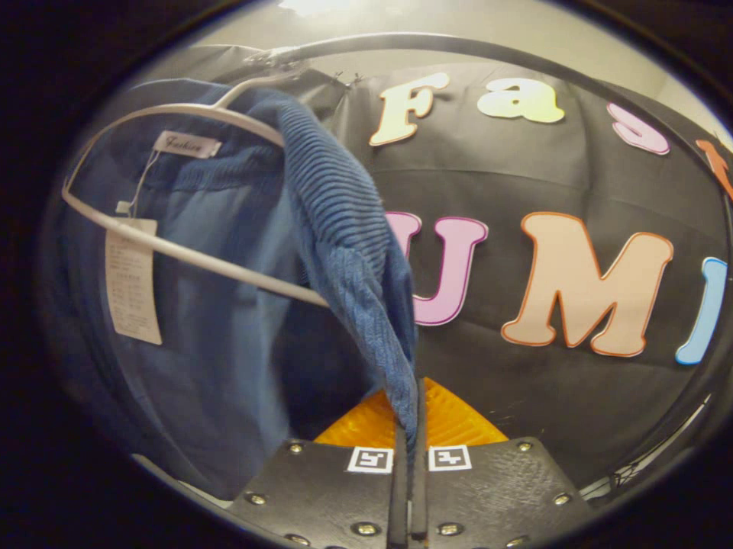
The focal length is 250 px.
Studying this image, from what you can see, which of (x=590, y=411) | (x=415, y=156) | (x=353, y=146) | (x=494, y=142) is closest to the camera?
(x=590, y=411)

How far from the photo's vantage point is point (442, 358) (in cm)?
49.1

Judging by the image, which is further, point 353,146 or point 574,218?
point 353,146

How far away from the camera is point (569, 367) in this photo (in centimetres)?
31.7

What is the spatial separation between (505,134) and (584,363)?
0.612 m

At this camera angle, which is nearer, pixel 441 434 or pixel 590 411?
pixel 441 434

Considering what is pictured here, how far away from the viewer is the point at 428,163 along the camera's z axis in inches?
20.94

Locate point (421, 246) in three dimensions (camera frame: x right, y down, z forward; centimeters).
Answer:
(12.4, -7.2, 53.3)

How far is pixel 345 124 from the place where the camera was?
786 millimetres

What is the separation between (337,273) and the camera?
90 mm

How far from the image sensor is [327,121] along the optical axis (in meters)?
0.818

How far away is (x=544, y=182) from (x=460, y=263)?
0.266 meters

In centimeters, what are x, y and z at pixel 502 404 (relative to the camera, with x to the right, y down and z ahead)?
(27.8, 32.3, 39.2)

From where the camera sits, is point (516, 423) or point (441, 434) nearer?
point (441, 434)

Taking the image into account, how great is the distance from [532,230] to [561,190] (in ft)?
0.429

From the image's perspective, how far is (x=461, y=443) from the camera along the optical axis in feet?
0.212

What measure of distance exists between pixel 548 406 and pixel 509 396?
97mm

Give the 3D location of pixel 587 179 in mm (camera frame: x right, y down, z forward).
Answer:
(428, -229, 299)

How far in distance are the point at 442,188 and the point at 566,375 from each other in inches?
21.19

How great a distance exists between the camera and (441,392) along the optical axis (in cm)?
10.9

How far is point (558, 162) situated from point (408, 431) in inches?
22.59

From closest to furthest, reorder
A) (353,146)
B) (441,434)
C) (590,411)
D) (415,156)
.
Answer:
1. (441,434)
2. (590,411)
3. (415,156)
4. (353,146)

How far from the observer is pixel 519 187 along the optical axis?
38.6cm
